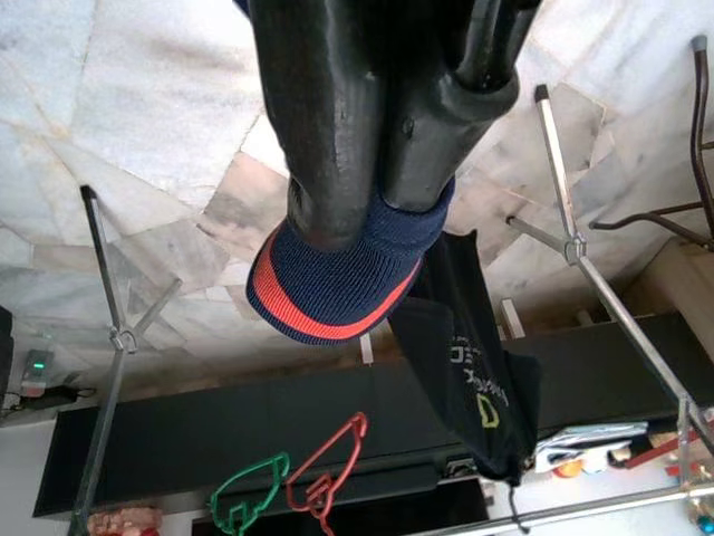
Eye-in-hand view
(1) Which lies at the greater depth: point (256,195) or point (183,305)?
A) point (256,195)
B) point (183,305)
Solution: B) point (183,305)
(2) How far does point (556,68) sit from point (74,293)?
A) 4.74 meters
B) 1.46 meters
C) 0.81 meters
D) 2.63 meters
Solution: B) 1.46 meters
(3) between point (26,287) and point (68,92) which is further from camera
A) point (26,287)
B) point (68,92)
Solution: A) point (26,287)
(4) Depth check: is point (556,68) in front of point (74,293) from the camera's point of view?
A) No
B) Yes
Solution: B) Yes
(5) 3 meters — is point (629,434) closer than that to the camera?
A) No
B) Yes
Solution: B) Yes
(6) Please compute the straight-line distance between point (183,305) and point (629,434).
A) 0.46 meters
B) 0.84 meters
C) 1.54 meters
Solution: C) 1.54 meters
